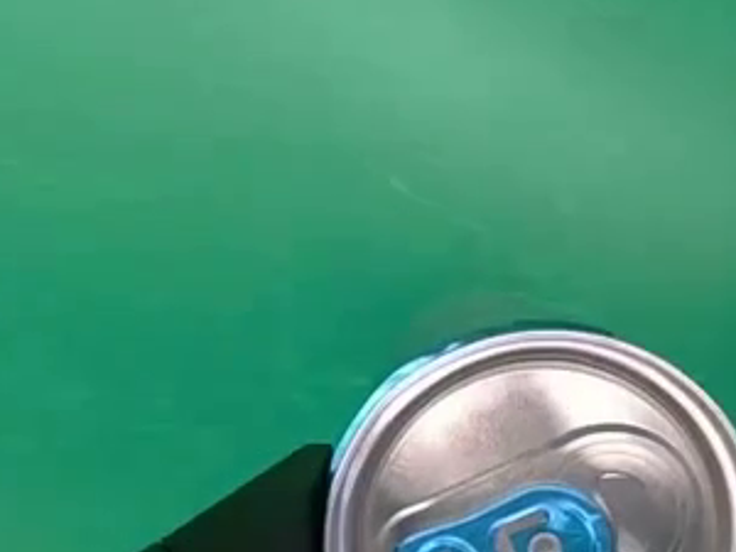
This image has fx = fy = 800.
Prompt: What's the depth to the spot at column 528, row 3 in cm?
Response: ~25.8 cm.

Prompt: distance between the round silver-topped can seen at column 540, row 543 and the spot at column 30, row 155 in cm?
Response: ~24.5 cm.

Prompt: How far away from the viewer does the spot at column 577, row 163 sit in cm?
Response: ~25.6 cm.

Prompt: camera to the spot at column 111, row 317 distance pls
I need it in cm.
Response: ~27.5 cm.

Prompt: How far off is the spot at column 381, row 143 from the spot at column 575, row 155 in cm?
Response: ~6.3 cm.

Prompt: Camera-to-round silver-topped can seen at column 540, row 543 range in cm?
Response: ~8.1 cm.

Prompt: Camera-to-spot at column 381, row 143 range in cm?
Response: ~26.4 cm.

